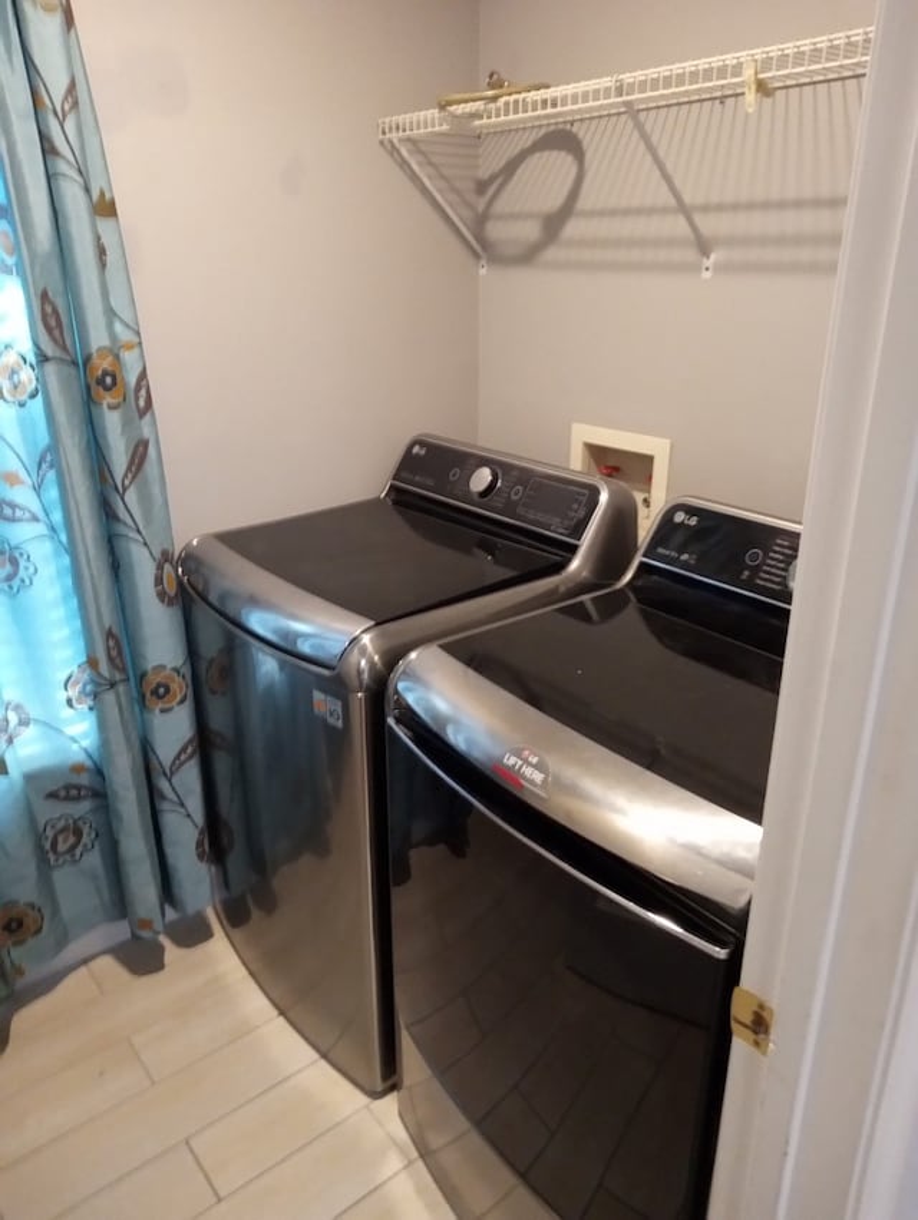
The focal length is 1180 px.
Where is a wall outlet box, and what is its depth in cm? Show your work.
Pixel: (626, 465)
Endpoints: (571, 425), (664, 496)
Apparent size = √((664 − 571)² + (496 − 425)²) = 117 px
Physical size ≈ 23.8 cm
Depth = focal length × physical size / apparent size = 1180 × 23.8 / 117 = 240.0 cm
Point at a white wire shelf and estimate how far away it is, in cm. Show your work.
Pixel: (650, 86)
Endpoints: (379, 134), (869, 52)
Apparent size = √((869 − 379)² + (134 − 52)²) = 497 px
Physical size ≈ 82.5 cm
Depth = focal length × physical size / apparent size = 1180 × 82.5 / 497 = 195.9 cm
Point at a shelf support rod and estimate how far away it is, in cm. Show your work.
Pixel: (673, 191)
Endpoints: (627, 102), (712, 270)
Apparent size = √((712 − 627)² + (270 − 102)²) = 188 px
Physical size ≈ 33.8 cm
Depth = focal length × physical size / apparent size = 1180 × 33.8 / 188 = 212.1 cm
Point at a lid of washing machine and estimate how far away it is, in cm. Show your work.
Pixel: (628, 710)
Endpoints: (419, 744), (778, 681)
Apparent size = √((778 − 419)² + (744 − 681)²) = 364 px
Physical size ≈ 51.0 cm
Depth = focal length × physical size / apparent size = 1180 × 51.0 / 364 = 165.3 cm
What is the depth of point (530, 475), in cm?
228.0
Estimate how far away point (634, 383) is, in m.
2.31
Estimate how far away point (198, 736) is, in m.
2.31
